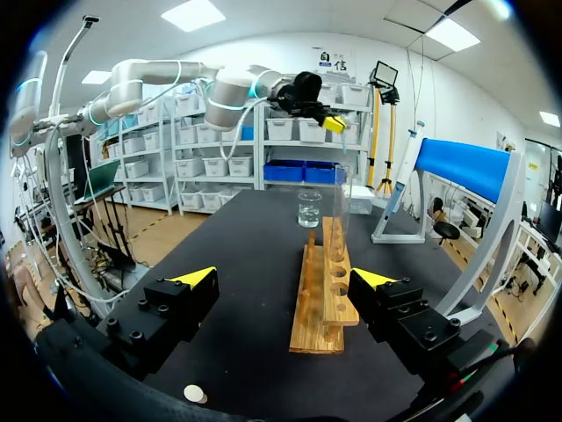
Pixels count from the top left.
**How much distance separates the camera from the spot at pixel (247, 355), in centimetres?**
about 17 centimetres

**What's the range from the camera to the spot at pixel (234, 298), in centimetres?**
about 27 centimetres

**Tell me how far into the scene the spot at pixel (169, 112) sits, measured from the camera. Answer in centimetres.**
about 199 centimetres

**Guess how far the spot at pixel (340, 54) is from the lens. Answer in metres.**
about 1.77 metres

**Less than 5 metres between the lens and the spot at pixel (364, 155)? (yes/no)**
yes

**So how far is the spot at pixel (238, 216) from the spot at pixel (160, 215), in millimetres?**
about 2436 millimetres

